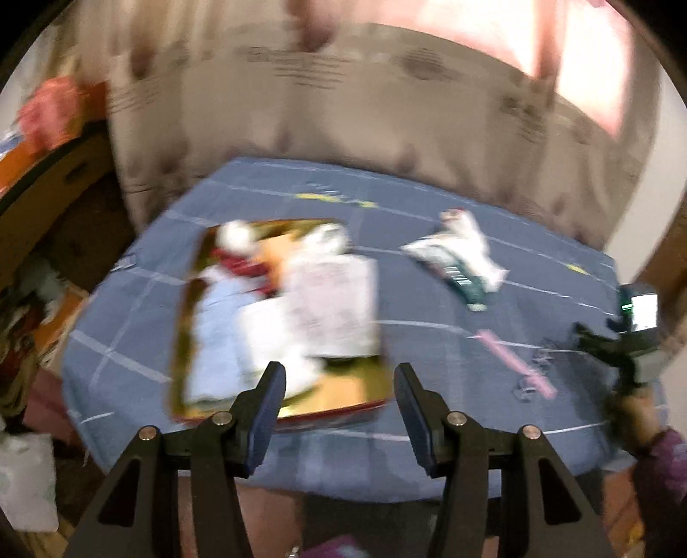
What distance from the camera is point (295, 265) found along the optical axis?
250 millimetres

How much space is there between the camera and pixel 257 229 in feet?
0.974

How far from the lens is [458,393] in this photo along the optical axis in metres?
0.224

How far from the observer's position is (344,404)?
8.61 inches

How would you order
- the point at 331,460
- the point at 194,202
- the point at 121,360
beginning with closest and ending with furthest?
the point at 331,460
the point at 121,360
the point at 194,202

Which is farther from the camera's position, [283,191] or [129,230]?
[129,230]

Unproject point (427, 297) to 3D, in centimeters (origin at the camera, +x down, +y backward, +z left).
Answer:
(0.1, -30.5, -10.6)

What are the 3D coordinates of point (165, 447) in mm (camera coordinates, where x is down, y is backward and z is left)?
(49, -61, 56)

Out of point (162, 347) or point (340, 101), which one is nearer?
point (162, 347)

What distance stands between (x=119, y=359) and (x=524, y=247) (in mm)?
660

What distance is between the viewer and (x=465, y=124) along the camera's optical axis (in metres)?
0.431

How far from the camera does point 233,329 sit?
212mm

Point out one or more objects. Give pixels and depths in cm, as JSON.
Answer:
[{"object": "gold tray", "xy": [343, 395], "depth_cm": 22.3}, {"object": "white towel", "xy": [265, 340], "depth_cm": 20.6}, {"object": "white sock", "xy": [467, 231], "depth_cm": 34.9}, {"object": "white pompom", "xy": [235, 234], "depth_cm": 27.6}, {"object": "orange plush", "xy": [269, 257], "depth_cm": 26.8}, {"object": "light blue towel", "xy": [214, 343], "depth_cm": 20.9}]

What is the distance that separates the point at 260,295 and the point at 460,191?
552 millimetres

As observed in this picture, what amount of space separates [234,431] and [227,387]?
0.129 meters

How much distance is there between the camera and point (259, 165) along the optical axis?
0.524 meters

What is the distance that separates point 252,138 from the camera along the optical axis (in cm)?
53.2

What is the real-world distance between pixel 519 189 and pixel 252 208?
24.41 inches
